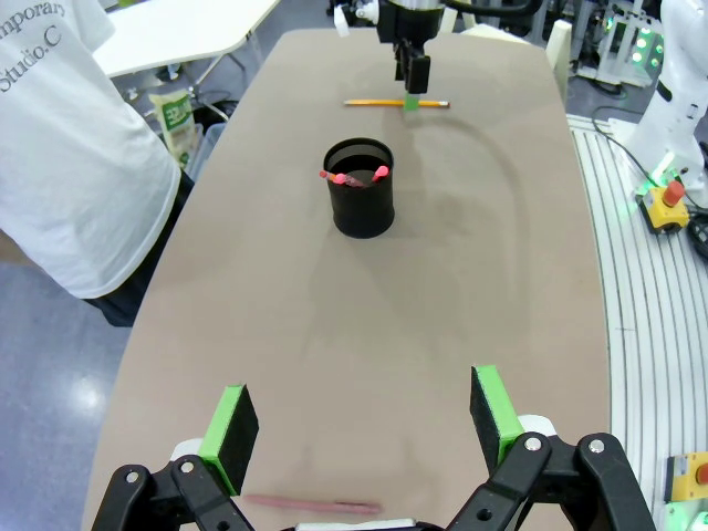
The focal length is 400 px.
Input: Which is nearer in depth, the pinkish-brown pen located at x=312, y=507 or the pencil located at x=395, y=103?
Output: The pinkish-brown pen
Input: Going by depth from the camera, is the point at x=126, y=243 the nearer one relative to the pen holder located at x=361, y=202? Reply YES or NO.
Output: NO
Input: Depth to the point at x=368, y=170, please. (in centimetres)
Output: About 49.7 cm
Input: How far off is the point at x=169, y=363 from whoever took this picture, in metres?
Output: About 0.457 m
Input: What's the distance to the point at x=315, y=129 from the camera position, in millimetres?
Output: About 632 mm
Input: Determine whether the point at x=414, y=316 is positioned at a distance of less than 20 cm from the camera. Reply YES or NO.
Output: NO
